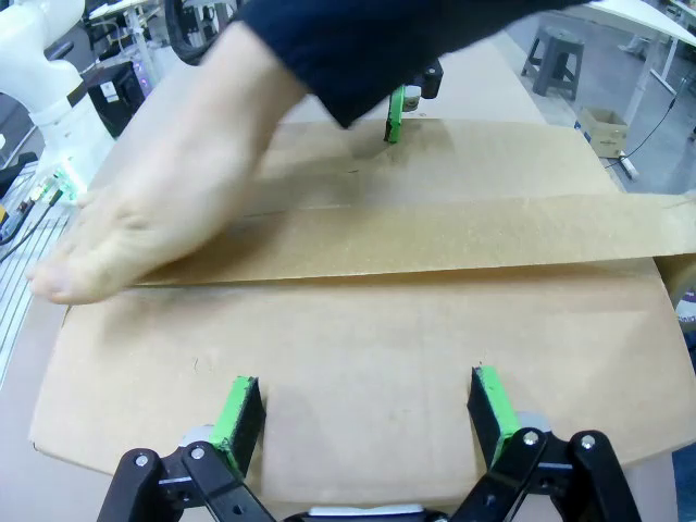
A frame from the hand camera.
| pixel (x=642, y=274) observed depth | 177 millimetres. |
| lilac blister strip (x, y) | No lilac blister strip in view. |
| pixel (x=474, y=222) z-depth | 186 millimetres. |
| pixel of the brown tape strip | (x=457, y=234) |
